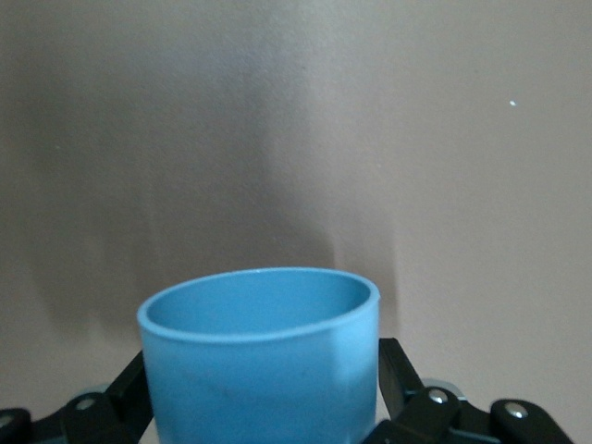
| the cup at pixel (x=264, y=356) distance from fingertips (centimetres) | 7.7 |
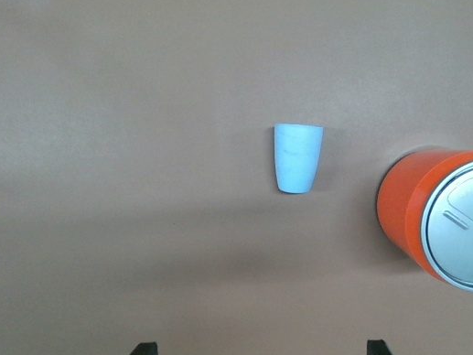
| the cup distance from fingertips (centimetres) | 41.1 |
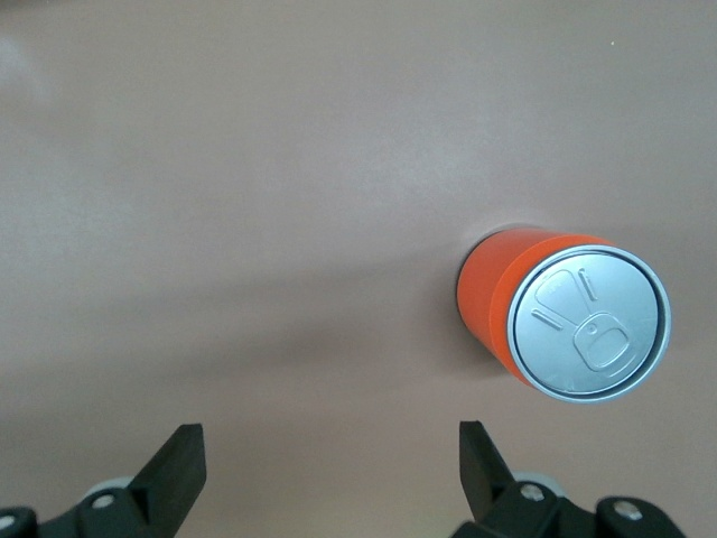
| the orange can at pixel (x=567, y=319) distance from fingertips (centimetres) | 34.7 |
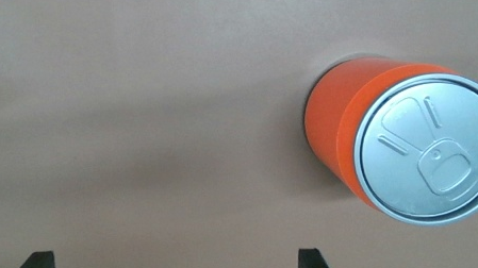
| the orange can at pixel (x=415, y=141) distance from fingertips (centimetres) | 35.2 |
